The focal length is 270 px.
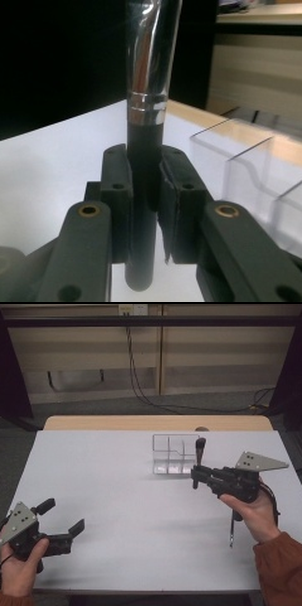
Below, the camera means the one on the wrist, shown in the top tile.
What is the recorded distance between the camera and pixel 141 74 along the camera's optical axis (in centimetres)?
7.5

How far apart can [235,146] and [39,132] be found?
0.389 m

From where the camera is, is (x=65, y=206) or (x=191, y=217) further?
(x=65, y=206)

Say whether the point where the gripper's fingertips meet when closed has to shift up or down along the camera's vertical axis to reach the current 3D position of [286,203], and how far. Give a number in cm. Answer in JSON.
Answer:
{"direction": "down", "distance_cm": 2.9}

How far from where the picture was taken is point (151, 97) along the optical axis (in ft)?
0.258

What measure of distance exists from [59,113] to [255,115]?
1547mm

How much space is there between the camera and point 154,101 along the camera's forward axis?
0.080 metres

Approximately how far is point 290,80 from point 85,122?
1216 millimetres

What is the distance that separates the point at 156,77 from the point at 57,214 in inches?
11.06

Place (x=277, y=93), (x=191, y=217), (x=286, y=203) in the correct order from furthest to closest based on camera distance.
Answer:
(x=277, y=93), (x=286, y=203), (x=191, y=217)

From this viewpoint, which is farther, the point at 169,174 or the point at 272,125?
the point at 272,125

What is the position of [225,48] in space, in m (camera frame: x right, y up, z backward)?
(0.413, 0.575, -1.586)

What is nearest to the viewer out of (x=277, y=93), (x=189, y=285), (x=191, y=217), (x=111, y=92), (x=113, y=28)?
(x=191, y=217)

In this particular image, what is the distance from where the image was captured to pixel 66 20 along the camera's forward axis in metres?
0.792

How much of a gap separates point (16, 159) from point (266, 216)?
1.244 ft

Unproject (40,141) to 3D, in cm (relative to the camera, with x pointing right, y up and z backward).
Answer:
(-20.4, 1.7, -48.7)

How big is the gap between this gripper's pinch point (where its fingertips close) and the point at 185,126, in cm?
39.8

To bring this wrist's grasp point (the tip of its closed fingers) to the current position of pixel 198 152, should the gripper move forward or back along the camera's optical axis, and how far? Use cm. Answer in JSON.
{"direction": "forward", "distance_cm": 13.8}

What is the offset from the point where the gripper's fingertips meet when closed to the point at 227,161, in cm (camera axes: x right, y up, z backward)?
(6.5, -0.2, -11.5)

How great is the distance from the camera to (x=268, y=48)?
1.426 m

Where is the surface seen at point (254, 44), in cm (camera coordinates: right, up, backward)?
(52.4, 54.3, -146.2)

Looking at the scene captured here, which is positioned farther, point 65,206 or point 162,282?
point 65,206

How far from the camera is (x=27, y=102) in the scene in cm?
79.6

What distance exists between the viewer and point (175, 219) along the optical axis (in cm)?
7.8

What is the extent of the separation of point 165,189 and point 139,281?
51 millimetres

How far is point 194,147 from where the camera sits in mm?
253

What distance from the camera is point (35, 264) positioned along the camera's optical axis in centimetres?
5.8
